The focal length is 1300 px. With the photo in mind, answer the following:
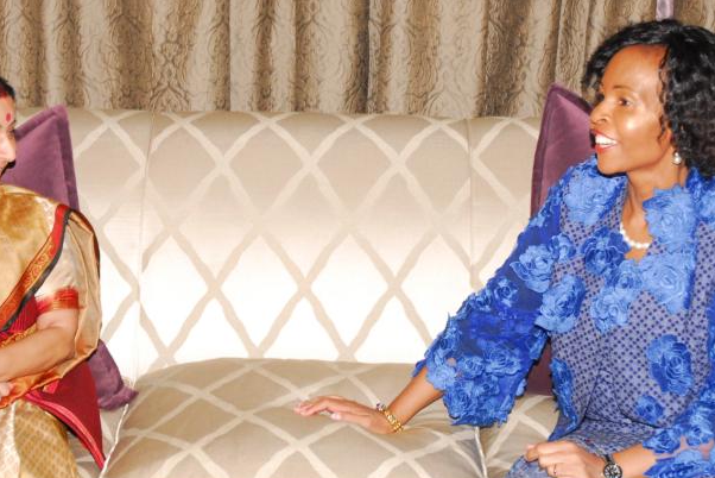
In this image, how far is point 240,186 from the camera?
269cm

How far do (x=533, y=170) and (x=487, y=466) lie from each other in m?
0.62

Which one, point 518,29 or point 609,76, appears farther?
point 518,29

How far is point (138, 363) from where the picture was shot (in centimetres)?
269

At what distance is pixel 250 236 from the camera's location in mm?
2664

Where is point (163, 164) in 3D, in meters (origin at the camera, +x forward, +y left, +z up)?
(2.70, 0.41, 0.16)

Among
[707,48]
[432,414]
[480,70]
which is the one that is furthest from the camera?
[480,70]

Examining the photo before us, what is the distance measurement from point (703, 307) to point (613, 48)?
1.54ft

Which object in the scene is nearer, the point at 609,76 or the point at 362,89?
the point at 609,76

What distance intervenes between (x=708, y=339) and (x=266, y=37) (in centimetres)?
190

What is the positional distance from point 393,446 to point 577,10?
1.76 metres

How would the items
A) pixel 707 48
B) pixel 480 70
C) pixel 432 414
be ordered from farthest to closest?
pixel 480 70
pixel 432 414
pixel 707 48

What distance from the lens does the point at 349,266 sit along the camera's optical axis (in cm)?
267

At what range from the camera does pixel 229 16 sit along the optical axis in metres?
3.65

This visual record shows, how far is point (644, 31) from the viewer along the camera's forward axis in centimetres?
223

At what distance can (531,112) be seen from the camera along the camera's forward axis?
149 inches

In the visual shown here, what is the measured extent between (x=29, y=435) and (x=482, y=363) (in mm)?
820

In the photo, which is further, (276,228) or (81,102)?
(81,102)

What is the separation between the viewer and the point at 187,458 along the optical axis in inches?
89.0

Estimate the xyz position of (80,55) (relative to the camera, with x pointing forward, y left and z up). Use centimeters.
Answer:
(366, 79, 53)

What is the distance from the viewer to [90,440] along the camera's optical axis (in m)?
2.30

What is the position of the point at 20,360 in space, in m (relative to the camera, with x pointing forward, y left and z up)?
(2.28, 0.60, -0.22)

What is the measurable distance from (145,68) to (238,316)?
125 cm
